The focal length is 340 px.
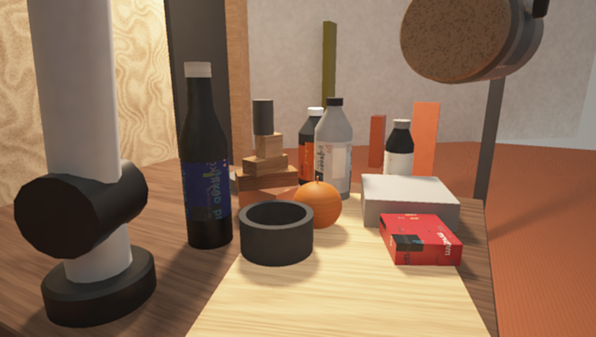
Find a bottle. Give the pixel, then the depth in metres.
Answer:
[399,149], 0.582 metres

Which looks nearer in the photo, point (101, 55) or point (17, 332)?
point (101, 55)

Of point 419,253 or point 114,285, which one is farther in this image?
point 419,253

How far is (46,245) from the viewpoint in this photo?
282mm

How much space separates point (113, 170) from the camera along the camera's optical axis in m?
0.300

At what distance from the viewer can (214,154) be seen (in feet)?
1.327

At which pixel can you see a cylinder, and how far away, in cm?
[263,116], 50.2 cm

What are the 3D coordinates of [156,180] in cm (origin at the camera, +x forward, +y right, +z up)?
(71.9, -30.3, -2.5)

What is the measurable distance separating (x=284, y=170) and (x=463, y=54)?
0.361 m

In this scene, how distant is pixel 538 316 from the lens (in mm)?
1223

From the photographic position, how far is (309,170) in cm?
65.7

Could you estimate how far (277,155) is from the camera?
530 mm

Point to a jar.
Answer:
(469, 38)

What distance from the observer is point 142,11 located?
773 mm

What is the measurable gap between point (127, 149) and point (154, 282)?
52.6 centimetres

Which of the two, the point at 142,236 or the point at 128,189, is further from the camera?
the point at 142,236

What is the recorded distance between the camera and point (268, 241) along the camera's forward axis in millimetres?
380

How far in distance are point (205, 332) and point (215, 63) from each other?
149.6 cm

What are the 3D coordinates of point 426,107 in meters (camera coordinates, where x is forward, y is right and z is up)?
(1.758, 0.671, 0.318)

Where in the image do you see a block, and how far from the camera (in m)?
(263, 165), 0.512 m

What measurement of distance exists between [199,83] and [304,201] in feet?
0.658
